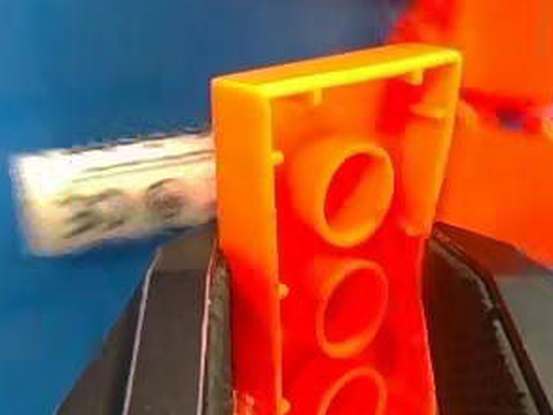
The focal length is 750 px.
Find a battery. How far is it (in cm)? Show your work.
Position in the image: (114, 199)
Edge pixels: (110, 145), (122, 241)
Apparent span = √((122 − 110)² + (241 − 145)²) = 97 px
Physical span ≈ 1.6 cm
Depth = focal length × physical span / apparent span = 750 × 1.6 / 97 = 12.4 cm
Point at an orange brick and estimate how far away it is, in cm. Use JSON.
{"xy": [336, 306], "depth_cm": 9.4}
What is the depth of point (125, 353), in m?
0.071
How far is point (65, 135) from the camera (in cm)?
12.8
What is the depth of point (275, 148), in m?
0.083
